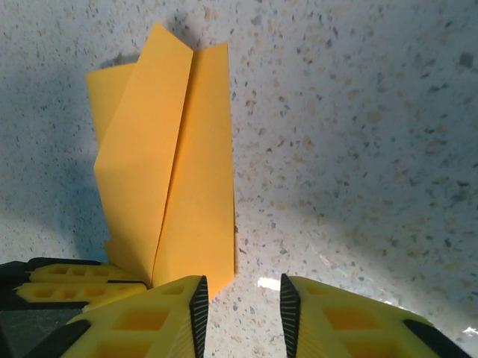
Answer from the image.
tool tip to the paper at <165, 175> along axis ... 7 cm
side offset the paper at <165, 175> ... 4 cm to the left
